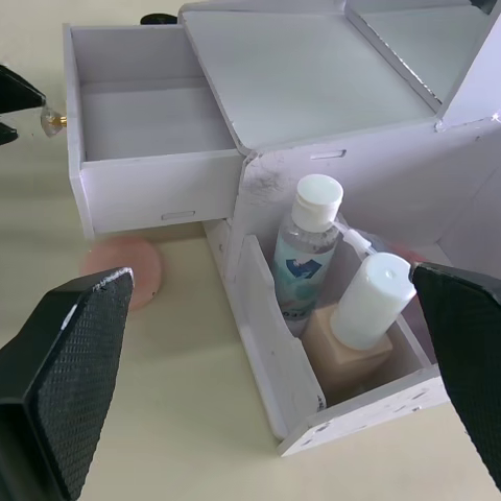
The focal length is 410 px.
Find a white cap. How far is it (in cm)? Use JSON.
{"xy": [318, 200], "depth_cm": 19.3}
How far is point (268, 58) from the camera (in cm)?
25.8
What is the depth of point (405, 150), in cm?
22.6
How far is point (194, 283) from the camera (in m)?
0.289
